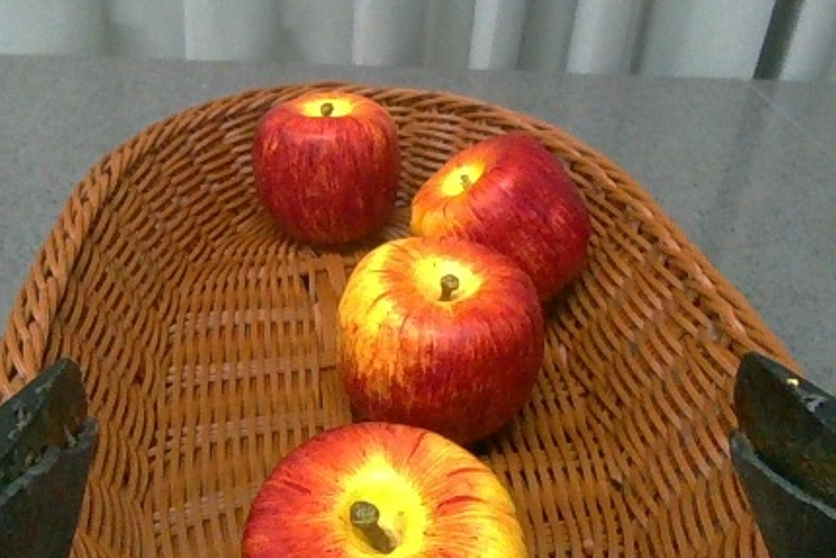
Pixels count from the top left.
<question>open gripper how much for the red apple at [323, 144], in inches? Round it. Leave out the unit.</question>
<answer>3</answer>
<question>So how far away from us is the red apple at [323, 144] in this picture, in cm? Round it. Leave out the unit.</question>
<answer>34</answer>
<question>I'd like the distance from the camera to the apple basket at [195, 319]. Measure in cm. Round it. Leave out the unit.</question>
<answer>33</answer>
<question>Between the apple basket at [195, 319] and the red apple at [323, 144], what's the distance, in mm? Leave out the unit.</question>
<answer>94</answer>
